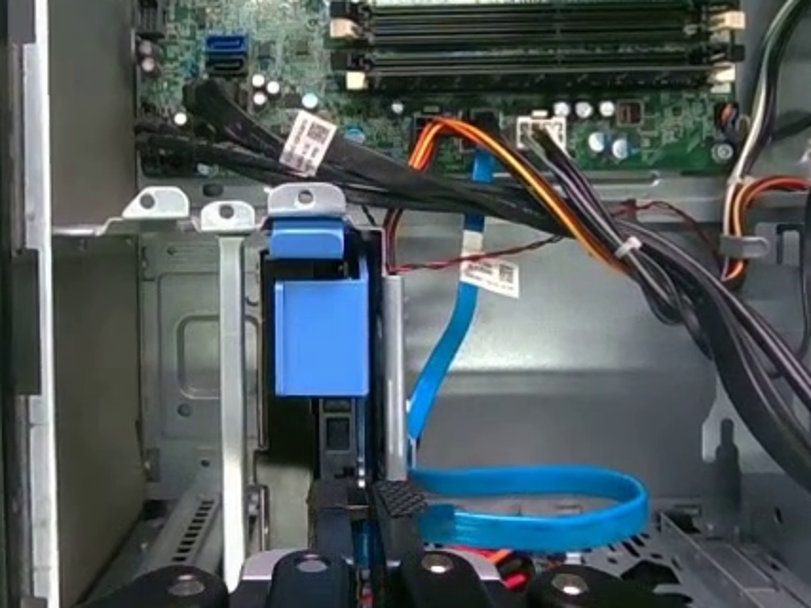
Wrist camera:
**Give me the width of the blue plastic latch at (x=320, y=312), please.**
approx. 0.8 inches

